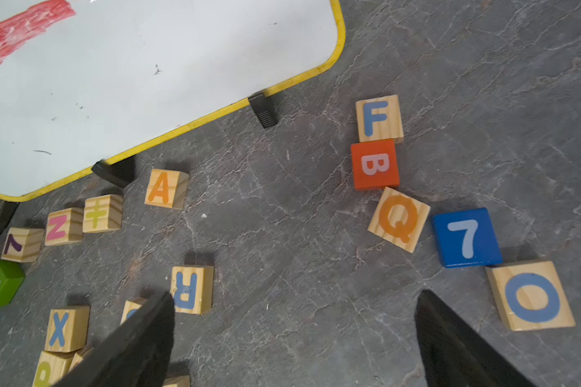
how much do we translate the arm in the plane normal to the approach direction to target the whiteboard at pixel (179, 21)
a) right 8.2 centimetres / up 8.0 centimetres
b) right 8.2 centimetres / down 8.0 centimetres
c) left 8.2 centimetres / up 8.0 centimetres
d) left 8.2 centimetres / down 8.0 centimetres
c

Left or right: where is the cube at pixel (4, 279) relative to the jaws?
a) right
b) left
b

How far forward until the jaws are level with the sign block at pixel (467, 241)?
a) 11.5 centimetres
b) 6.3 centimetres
b

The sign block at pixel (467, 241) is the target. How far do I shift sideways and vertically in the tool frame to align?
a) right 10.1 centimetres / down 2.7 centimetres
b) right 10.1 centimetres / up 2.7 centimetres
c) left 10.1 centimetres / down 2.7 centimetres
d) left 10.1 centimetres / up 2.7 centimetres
a

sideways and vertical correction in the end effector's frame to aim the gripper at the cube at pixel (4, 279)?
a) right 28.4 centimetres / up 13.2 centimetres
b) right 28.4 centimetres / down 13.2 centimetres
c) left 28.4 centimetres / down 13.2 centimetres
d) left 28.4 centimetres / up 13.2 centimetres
c

